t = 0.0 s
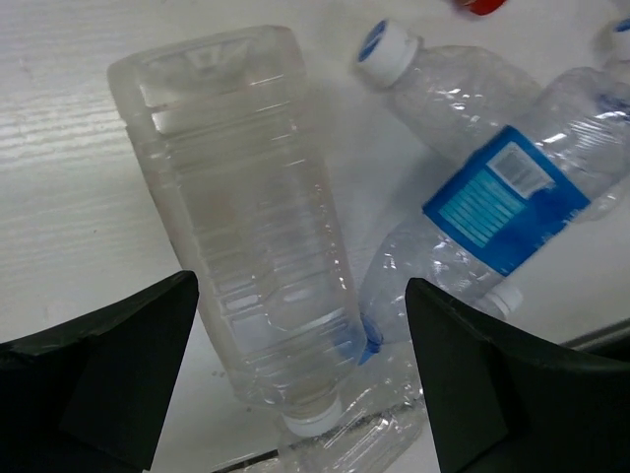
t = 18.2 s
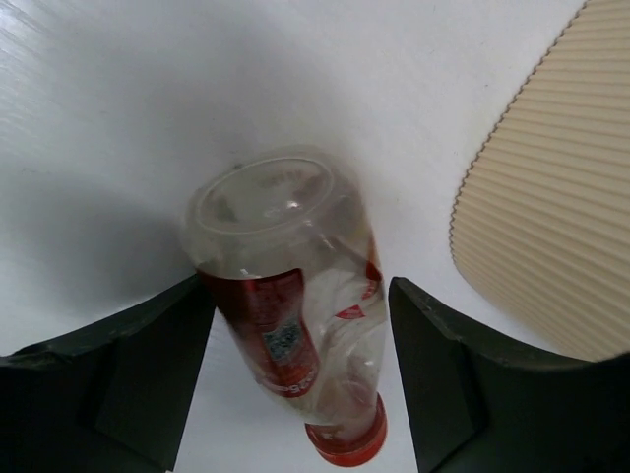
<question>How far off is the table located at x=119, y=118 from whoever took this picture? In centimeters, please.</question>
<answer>11.4 cm.</answer>
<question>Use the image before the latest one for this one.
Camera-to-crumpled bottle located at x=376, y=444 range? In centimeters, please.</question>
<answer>32.8 cm.</answer>
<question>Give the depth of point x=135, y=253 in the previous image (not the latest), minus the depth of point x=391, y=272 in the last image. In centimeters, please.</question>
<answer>4.0 cm.</answer>
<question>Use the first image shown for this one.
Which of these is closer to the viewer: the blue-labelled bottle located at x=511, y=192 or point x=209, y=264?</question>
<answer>Point x=209, y=264.</answer>
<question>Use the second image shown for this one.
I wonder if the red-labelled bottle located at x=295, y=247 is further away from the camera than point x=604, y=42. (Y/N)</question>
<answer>N.</answer>
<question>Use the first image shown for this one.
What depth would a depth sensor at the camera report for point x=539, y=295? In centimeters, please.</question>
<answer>34.6 cm.</answer>
